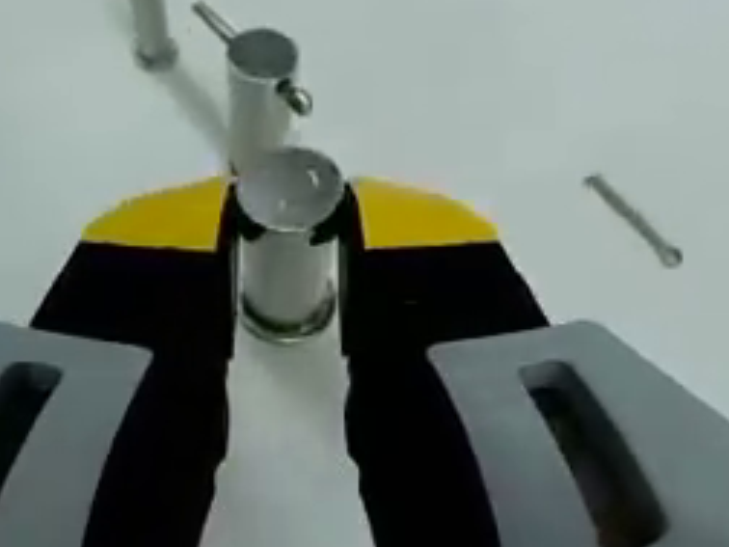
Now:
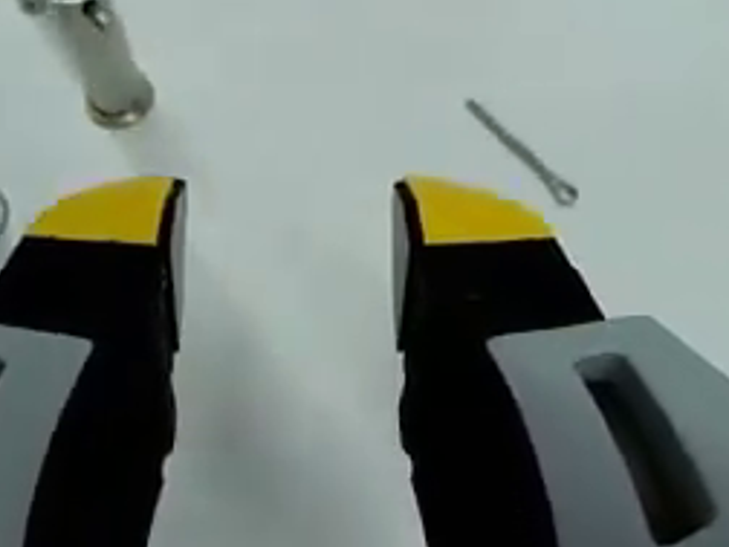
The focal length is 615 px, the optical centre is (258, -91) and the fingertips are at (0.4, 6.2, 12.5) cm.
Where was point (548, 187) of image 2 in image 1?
[655, 250]
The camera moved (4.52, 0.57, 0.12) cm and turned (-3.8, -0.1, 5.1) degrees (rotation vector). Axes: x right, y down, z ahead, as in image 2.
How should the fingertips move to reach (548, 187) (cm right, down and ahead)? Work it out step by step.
In image 1: (655, 250)
Lens distortion: too large to triangulate
Depth ~ 17.3 cm
Right of the camera ~ 9.6 cm
Down from the camera ~ 9.2 cm
Offset = (right, down, depth) - fingertips = (9.6, 9.2, 17.3) - (0.4, 6.2, 12.5) = (9.2, 3.0, 4.8) cm
Between the fingers? no
